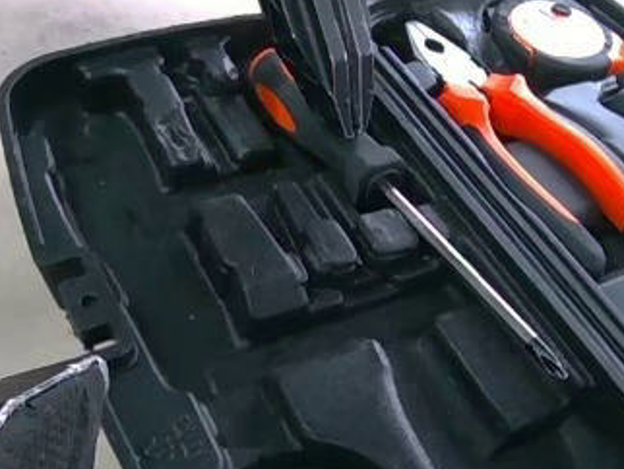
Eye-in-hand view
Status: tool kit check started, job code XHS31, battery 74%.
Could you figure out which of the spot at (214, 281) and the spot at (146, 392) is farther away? The spot at (214, 281)
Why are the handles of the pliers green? The pliers' handles aren't green; they're orange and black.
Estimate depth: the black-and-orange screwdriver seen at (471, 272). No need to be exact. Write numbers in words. Twenty-four centimetres
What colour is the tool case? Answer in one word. Black
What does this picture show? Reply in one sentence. An open black moulded tool case holds a screwdriver, a pair of pliers and a round tool, with several empty slots and dark gripper fingers in view.
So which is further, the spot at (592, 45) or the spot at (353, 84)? The spot at (592, 45)
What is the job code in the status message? XHS31
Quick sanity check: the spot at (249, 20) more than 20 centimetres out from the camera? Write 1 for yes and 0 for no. 1
